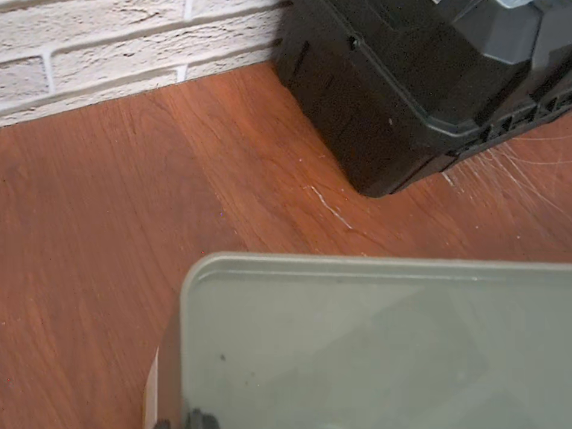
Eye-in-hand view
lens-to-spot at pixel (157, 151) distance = 374 millimeters
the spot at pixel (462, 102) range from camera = 326 millimeters
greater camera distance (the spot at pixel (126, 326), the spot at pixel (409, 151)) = The spot at pixel (409, 151)
